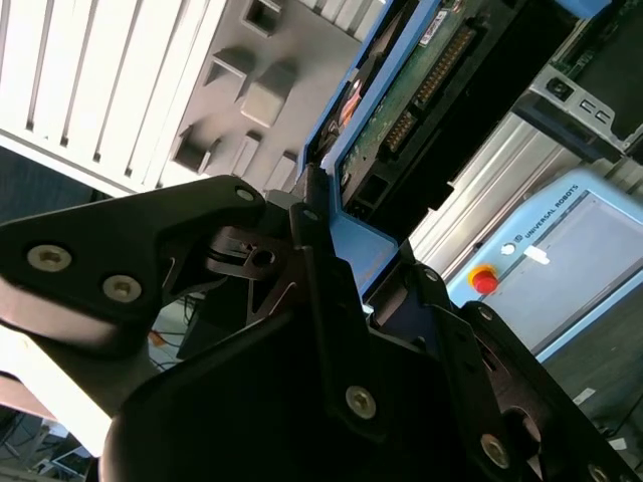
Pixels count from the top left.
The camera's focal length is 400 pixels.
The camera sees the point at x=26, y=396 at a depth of 8.0 centimeters.
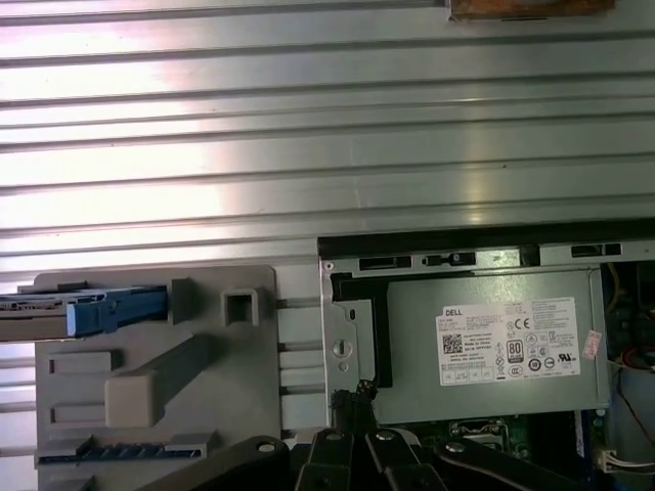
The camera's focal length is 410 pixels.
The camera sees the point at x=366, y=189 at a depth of 37.8 centimeters.
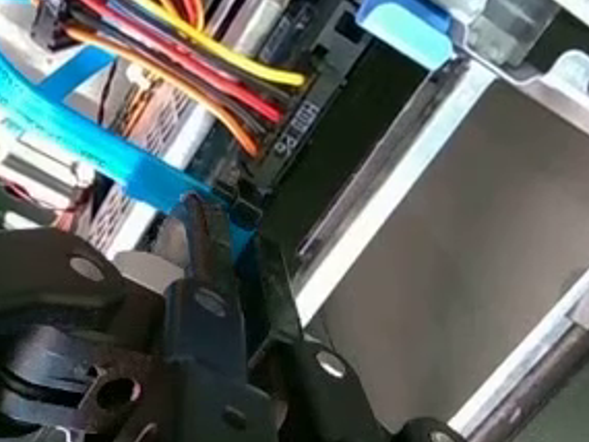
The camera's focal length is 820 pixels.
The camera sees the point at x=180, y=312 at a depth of 11.5 centimeters.
